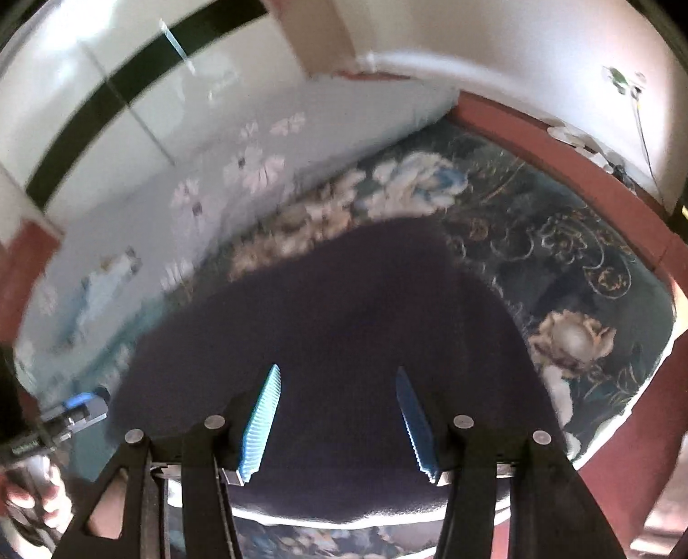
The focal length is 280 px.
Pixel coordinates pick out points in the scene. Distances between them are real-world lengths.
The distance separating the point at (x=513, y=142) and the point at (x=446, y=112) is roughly 18.4 cm.
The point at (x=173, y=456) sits 5.8 cm from the camera.
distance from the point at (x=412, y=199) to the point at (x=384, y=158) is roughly 14.6 cm
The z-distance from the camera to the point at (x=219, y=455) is 6.2 cm.
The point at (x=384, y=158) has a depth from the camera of 52.0 cm.
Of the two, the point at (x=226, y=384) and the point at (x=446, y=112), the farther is the point at (x=446, y=112).
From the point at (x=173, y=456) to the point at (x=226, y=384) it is 12.2 cm.
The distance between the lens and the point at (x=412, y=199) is 43.0 cm.
